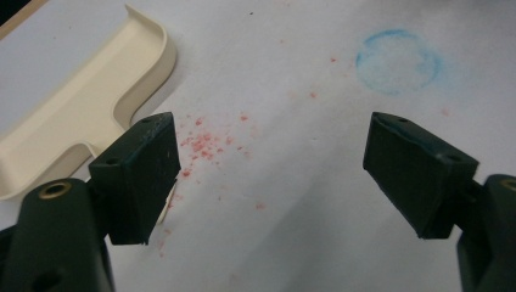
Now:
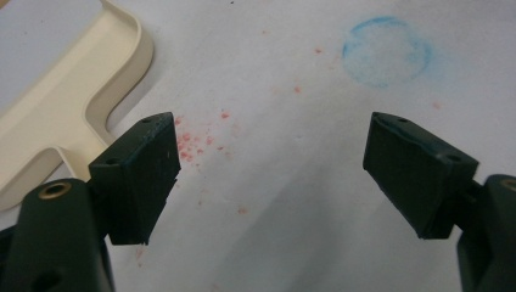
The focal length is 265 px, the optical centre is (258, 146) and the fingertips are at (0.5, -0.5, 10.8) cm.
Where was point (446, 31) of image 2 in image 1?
[454, 43]
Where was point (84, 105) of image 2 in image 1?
[112, 105]
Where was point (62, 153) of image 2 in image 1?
[91, 149]
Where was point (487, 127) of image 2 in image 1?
[493, 133]
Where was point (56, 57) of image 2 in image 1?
[84, 61]
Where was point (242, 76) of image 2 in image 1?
[261, 81]
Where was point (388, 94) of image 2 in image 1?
[399, 101]
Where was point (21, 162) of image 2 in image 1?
[50, 156]
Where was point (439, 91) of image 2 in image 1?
[448, 99]
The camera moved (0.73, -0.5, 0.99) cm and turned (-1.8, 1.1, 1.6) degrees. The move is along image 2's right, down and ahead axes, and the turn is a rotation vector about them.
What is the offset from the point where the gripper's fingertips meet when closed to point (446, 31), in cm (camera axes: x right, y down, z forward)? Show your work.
Match in image 1: (454, 43)
Lens distortion: small
Without the rotation = (454, 43) rotated by (1.8, -1.1, -1.6) degrees = (446, 29)
Parallax in y = 29 - 31 = -2 px, too small to triangulate
Depth by eye: about 14.3 cm
Right of the camera: about 10.3 cm
Down from the camera: about -6.3 cm
Offset = (right, down, depth) - fingertips = (10.3, -6.3, 14.3) - (0.5, -0.5, 10.8) = (9.8, -5.8, 3.5) cm
Between the fingers? no
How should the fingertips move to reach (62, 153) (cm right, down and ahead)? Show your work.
Match in image 1: (91, 149)
Lens distortion: small
Without the rotation = (91, 149) rotated by (1.8, -1.1, -1.6) degrees = (84, 145)
Parallax in x = 84 - 62 = 22 px
Pixels from centre = 84 - 258 = -174 px
Depth = (focal length * move right - pixels from centre * move ahead) / parallax = (265 * 0.73 - (-174) * 0.99) / 22 = (193.45 - (-172.26)) / 22 = 365.71 / 22 = 16.6 cm
Right of the camera = (x - centre x) * depth / focal length = (62 - 258) * 16.6 / 265 = -12.3 cm
Down from the camera = (y - centre y) * depth / focal length = (153 - 146) * 16.6 / 265 = 0.4 cm
Offset = (right, down, depth) - fingertips = (-12.3, 0.4, 16.6) - (0.5, -0.5, 10.8) = (-12.8, 0.9, 5.8) cm
Between the fingers? no
